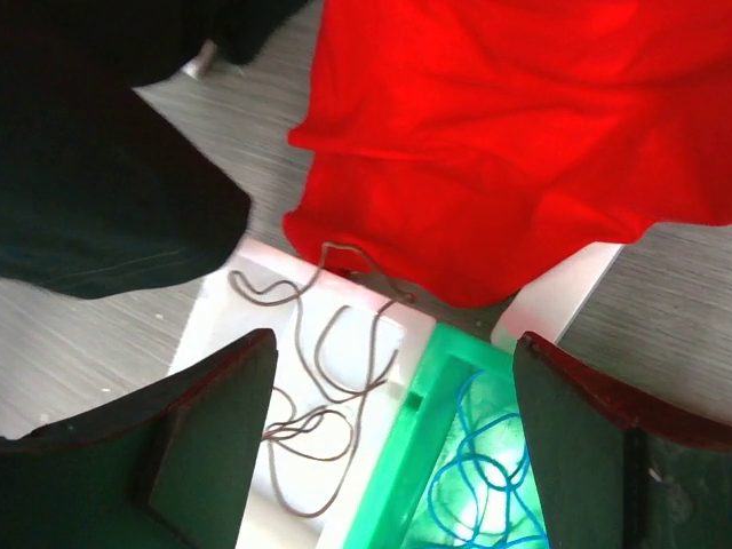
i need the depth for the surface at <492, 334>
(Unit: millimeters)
252 millimeters
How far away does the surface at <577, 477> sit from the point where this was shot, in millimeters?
93 millimeters
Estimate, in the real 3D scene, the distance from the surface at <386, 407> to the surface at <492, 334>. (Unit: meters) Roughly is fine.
0.07 meters
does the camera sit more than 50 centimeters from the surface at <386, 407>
no
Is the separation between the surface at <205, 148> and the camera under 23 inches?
yes
